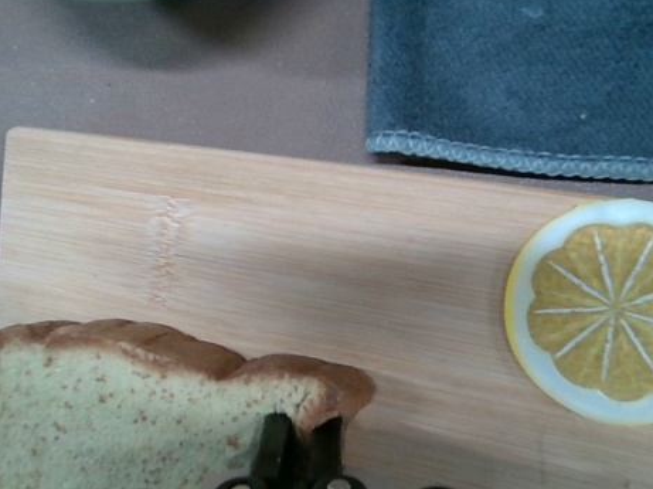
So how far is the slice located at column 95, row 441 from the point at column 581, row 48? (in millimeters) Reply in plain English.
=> The distance of the slice located at column 95, row 441 from the point at column 581, row 48 is about 182mm.
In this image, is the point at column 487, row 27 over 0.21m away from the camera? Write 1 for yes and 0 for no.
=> 0
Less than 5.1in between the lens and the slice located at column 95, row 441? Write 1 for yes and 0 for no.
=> 0
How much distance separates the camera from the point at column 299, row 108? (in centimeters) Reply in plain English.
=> In camera coordinates, the point at column 299, row 108 has a depth of 17.6cm.
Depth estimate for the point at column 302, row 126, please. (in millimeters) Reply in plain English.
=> Relative to the camera, the point at column 302, row 126 sits at a depth of 176mm.
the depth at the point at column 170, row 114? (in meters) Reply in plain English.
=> The z-distance from the camera to the point at column 170, row 114 is 0.190m.
